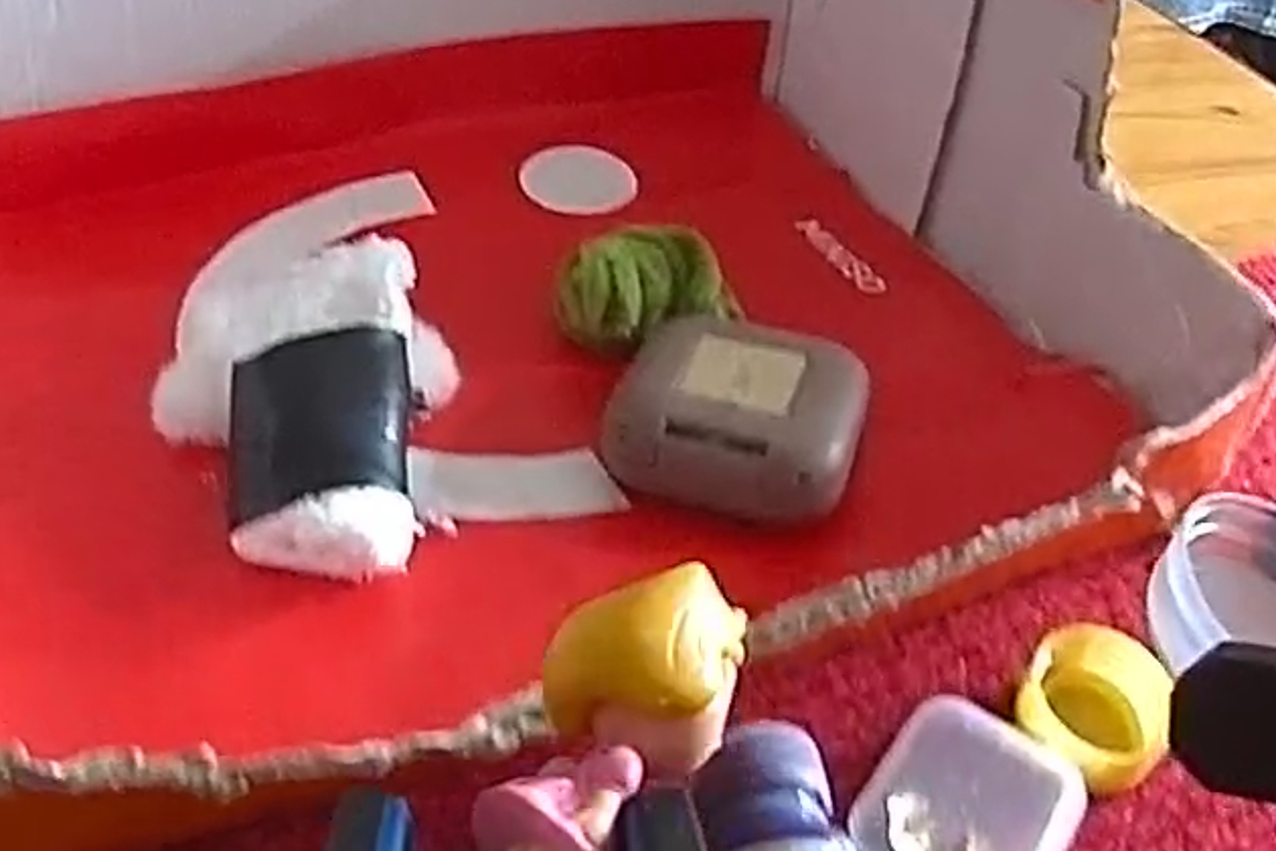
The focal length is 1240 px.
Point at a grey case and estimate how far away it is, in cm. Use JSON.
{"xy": [736, 426], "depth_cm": 22.8}
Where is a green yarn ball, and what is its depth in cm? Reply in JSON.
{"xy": [634, 284], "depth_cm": 26.4}
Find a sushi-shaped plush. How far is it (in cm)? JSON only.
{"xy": [310, 406], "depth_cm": 21.6}
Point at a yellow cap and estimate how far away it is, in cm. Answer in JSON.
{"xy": [1090, 710], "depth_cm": 21.1}
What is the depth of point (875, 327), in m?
0.287
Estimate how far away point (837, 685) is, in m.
0.216
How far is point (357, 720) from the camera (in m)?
0.195
